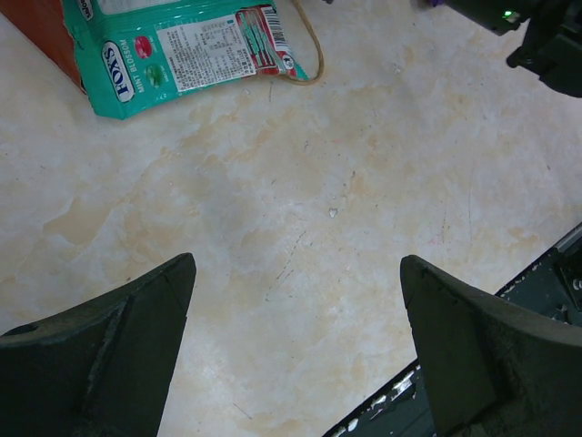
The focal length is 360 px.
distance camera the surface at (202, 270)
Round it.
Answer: 27 cm
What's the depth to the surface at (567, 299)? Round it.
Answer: 42 cm
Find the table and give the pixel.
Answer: (382, 182)
